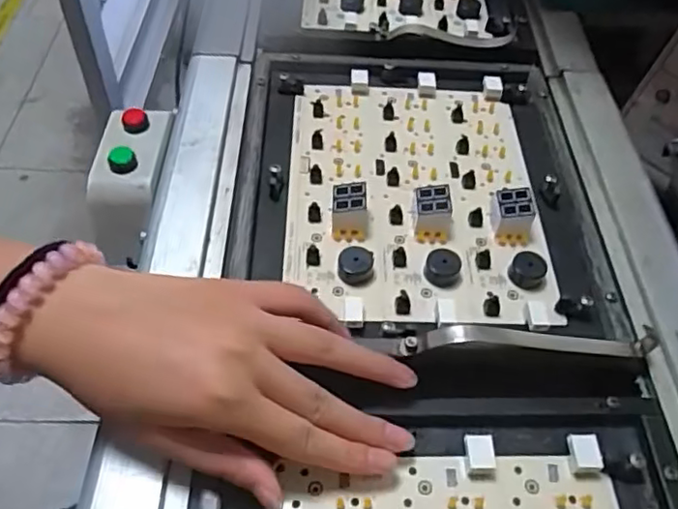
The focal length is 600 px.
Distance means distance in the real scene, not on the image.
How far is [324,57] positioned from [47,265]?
0.980 feet

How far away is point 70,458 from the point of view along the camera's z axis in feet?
3.396

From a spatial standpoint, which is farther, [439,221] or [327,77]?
[327,77]

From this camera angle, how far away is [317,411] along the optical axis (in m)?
0.272

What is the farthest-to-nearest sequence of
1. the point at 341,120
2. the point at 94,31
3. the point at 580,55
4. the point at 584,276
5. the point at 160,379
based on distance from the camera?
the point at 94,31 → the point at 580,55 → the point at 341,120 → the point at 584,276 → the point at 160,379

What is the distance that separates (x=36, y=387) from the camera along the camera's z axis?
105.8cm

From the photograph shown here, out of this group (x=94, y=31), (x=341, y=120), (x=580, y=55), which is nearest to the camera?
(x=341, y=120)

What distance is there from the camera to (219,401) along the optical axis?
0.242 metres

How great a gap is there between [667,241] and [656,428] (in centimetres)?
12.9

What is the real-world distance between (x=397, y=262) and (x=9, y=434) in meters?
0.942

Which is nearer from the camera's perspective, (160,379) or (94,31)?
(160,379)

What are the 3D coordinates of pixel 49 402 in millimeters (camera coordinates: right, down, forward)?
(-501, 256, 1066)

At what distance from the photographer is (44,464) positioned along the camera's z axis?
40.30 inches

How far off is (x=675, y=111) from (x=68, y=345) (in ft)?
1.522

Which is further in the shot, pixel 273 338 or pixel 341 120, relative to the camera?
pixel 341 120

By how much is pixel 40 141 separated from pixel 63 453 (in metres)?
0.837

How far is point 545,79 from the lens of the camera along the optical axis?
495 millimetres

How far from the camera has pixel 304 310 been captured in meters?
0.287

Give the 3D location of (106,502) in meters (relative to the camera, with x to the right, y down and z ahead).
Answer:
(-0.102, 0.109, 0.270)

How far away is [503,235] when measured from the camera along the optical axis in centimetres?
38.5

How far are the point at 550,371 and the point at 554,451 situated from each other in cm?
4.7

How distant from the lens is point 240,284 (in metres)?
0.282

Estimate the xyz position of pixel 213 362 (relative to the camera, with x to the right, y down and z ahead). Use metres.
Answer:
(-0.051, 0.044, 0.248)
